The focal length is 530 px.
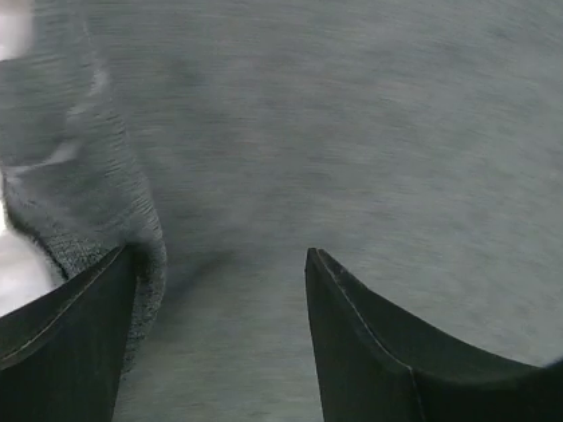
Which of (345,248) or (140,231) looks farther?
(345,248)

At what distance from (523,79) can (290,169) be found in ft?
0.311

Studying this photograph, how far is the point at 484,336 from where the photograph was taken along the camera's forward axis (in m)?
0.217

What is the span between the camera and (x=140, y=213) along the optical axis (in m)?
0.164

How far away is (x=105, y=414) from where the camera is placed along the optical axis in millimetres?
110

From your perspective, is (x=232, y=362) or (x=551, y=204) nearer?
(x=232, y=362)

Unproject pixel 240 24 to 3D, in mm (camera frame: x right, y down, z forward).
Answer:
(-13, -59, 164)

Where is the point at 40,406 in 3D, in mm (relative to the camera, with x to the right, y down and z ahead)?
(-35, 29, 75)

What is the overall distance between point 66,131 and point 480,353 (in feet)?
0.413

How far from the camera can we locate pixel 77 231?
6.23 inches

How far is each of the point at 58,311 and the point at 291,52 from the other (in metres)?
0.113

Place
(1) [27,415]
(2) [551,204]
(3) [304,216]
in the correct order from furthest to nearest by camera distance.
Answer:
(2) [551,204]
(3) [304,216]
(1) [27,415]

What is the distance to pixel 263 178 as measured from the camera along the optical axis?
17.7cm

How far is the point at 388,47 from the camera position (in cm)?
18.0

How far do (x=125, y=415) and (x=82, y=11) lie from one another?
13.4 cm

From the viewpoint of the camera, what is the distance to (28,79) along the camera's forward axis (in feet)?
0.482

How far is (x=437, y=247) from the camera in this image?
0.202m

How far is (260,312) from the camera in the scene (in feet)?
0.615

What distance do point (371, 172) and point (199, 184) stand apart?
6.2 centimetres

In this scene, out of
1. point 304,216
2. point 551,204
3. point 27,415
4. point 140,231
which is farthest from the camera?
point 551,204

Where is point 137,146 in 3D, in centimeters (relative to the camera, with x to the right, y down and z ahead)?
(-4.5, -2.0, 16.2)

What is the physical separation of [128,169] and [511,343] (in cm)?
16.8

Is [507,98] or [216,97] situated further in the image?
[507,98]
